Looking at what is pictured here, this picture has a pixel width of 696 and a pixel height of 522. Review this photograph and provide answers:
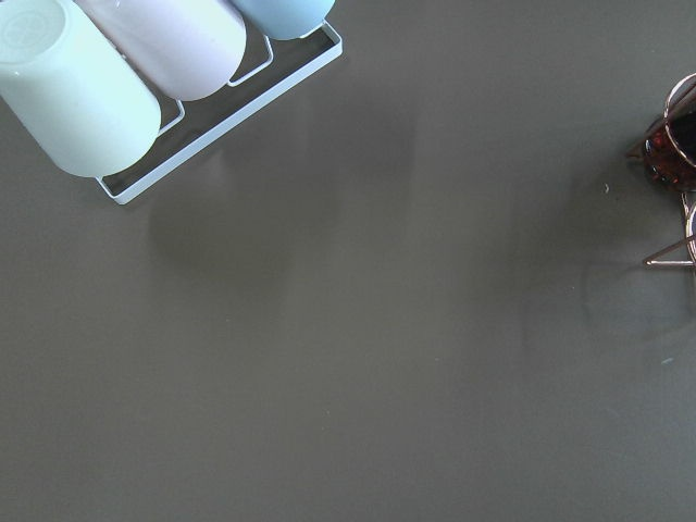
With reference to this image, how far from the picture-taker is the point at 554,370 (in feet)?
1.190

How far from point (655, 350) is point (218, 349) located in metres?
0.317

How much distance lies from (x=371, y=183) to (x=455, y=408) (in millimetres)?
181

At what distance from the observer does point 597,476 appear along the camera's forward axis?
1.128 feet

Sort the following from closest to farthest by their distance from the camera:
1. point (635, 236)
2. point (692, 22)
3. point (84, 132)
point (84, 132) < point (635, 236) < point (692, 22)

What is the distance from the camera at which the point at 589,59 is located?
43.1 cm

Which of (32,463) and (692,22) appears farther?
(692,22)

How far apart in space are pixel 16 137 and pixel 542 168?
42.8 centimetres

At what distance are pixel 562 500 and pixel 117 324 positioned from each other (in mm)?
336

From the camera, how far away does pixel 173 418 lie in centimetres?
35.5

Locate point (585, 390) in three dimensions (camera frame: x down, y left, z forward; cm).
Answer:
(9.0, -16.8, 35.9)

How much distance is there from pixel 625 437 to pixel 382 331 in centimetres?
18.4

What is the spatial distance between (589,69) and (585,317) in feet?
0.702

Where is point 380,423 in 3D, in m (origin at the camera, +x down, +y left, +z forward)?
(0.112, -0.022, 0.354)

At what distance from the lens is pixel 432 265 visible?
38.4 centimetres

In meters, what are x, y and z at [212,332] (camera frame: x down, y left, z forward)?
(0.050, 0.100, 0.371)

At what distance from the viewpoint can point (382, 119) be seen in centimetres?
41.7

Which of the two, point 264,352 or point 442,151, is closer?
point 264,352

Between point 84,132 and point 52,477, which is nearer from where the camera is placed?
point 84,132

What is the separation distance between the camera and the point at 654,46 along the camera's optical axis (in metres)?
0.434

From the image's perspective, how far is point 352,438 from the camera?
0.351m

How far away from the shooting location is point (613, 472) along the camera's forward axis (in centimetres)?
34.5

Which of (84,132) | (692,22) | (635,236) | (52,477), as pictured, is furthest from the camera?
(692,22)
